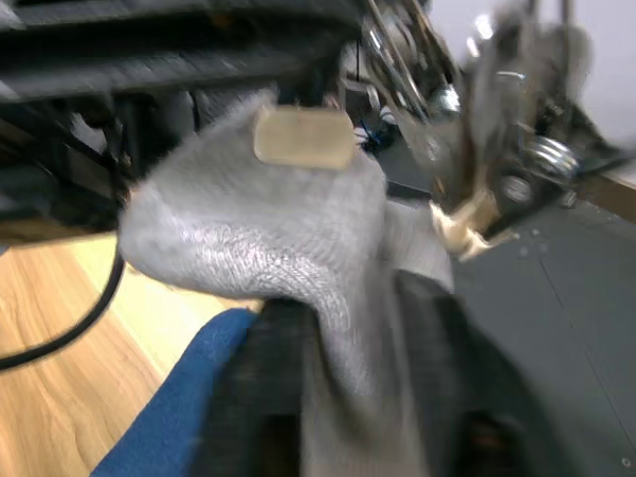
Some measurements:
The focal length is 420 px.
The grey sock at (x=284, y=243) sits 8.1 cm from the camera.
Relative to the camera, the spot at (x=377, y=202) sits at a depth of 10.1 cm.
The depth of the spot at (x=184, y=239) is 8.1 cm.
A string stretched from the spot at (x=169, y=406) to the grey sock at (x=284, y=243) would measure 26.5 cm.
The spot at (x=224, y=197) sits 8.7 cm from the camera.
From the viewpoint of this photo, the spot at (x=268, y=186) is 9.1 cm away.
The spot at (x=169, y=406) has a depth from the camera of 29.4 cm.
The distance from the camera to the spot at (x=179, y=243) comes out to 8.2 cm.
